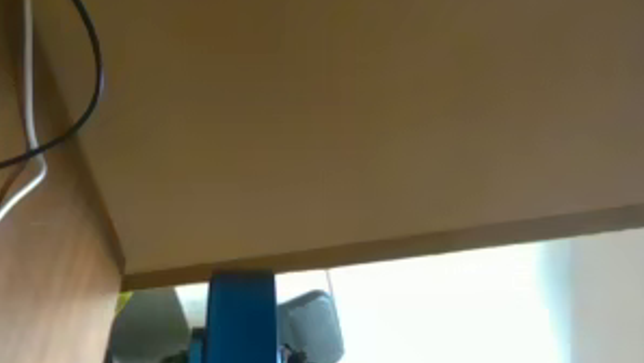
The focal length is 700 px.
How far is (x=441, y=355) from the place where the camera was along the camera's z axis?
3392 mm

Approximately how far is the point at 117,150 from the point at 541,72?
56.9 cm

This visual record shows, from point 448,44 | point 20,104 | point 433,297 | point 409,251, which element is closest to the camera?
point 20,104

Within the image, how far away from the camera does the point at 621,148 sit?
38.27 inches

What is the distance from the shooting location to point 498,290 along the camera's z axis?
3205mm

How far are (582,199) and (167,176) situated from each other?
0.577 meters

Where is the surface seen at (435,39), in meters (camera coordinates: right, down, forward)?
(0.139, -0.177, 0.889)

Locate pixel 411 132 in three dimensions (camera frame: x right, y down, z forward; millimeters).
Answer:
(117, -66, 956)

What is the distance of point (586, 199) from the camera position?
3.336 feet

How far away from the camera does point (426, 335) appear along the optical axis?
333.6 cm

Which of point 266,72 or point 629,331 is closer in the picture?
point 266,72

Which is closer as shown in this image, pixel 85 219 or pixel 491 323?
pixel 85 219

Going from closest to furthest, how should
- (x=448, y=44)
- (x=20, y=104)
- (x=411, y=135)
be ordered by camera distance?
(x=20, y=104) → (x=448, y=44) → (x=411, y=135)

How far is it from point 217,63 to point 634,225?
2.038 ft

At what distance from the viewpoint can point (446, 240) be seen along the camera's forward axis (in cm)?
104.2

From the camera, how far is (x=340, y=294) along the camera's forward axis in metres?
3.225

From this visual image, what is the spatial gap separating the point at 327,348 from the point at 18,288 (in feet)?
8.013

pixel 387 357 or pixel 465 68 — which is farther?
pixel 387 357

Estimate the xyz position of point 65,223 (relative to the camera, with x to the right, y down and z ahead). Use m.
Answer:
(-0.316, 0.052, 0.839)

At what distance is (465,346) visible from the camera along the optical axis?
336.6 cm

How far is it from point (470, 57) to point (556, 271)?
245.2 cm

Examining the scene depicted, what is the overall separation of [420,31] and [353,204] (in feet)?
0.878

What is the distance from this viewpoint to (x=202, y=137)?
95.2 cm
